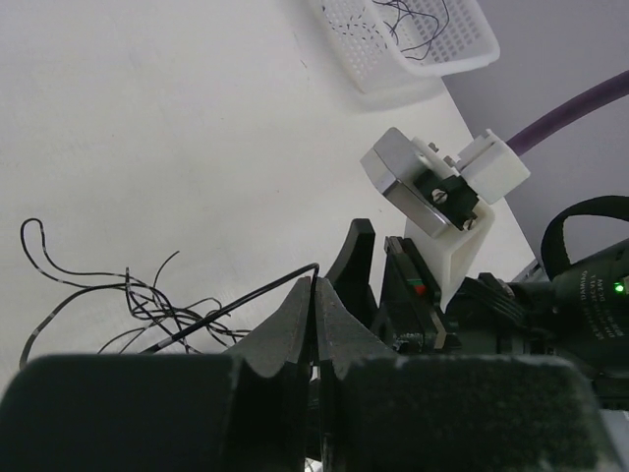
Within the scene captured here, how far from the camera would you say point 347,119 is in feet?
1.740

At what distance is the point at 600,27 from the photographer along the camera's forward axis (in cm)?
56.4

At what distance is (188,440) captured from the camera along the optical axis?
0.097 ft

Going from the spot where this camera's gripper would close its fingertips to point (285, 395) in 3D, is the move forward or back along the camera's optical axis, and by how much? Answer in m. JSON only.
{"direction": "back", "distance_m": 0.104}

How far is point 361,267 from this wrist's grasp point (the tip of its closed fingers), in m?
0.078

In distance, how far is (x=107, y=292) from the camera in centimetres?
32.1

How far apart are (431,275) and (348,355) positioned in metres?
0.114

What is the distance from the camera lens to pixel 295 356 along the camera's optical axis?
7.6 cm

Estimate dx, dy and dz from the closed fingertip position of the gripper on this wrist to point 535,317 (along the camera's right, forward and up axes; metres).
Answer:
(0.111, 0.041, -0.020)

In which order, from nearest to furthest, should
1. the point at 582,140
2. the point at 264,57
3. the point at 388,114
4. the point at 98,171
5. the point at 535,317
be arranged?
the point at 535,317 < the point at 98,171 < the point at 264,57 < the point at 388,114 < the point at 582,140

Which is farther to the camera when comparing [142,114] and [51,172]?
[142,114]

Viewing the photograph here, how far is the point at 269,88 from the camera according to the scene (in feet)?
1.567

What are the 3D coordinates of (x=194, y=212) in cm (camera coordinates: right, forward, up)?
(-12.1, 38.0, 2.9)

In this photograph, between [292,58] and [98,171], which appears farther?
[292,58]

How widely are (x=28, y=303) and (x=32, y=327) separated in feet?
0.063

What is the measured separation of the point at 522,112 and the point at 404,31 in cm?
25.1

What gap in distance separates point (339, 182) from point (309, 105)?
0.362 feet

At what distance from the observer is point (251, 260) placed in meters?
0.396

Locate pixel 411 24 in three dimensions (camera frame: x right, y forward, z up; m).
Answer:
(0.164, 0.663, 0.378)

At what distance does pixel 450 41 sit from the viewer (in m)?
0.638

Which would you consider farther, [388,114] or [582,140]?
[582,140]

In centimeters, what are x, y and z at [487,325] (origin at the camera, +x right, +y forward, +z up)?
(8.6, 19.1, -4.2)

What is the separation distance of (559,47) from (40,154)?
2.370ft

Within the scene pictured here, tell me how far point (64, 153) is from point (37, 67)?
0.088 m

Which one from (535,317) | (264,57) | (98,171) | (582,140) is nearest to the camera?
(535,317)

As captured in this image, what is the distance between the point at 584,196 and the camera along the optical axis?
2.117 ft

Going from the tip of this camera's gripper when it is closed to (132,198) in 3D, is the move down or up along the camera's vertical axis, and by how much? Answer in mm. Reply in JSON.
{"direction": "up", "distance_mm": 58}
